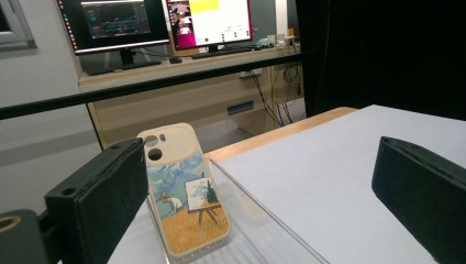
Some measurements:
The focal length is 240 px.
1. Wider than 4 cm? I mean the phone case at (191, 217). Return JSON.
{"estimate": true}
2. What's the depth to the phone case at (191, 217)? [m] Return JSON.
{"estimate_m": 0.282}
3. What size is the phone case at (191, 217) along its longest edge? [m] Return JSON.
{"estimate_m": 0.162}
